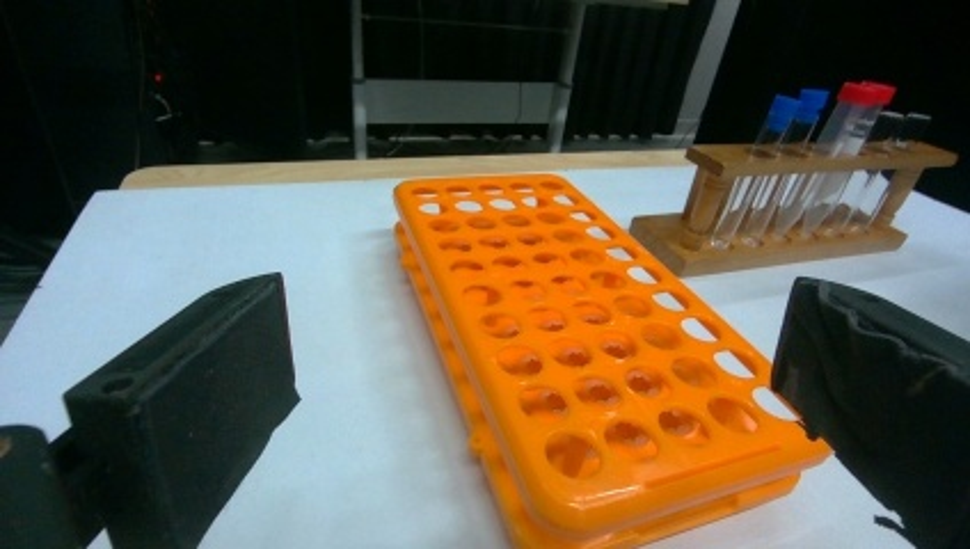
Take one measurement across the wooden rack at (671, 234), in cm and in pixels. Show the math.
True span ≈ 23.6 cm
Edges: (635, 217), (912, 186)
Span in the image = √((912 − 635)² + (217 − 186)²) = 279 px
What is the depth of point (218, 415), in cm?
6.8
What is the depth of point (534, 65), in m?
2.152
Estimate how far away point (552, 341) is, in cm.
20.9
